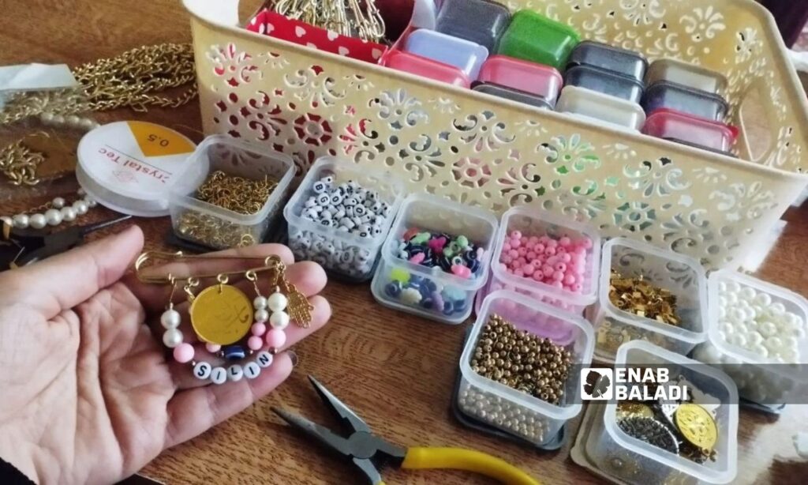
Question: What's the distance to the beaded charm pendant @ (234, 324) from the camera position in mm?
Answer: 456mm

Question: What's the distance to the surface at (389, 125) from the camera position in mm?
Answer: 495mm

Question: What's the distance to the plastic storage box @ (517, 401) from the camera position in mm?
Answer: 444mm

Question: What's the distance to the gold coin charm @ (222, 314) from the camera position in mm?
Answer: 457mm

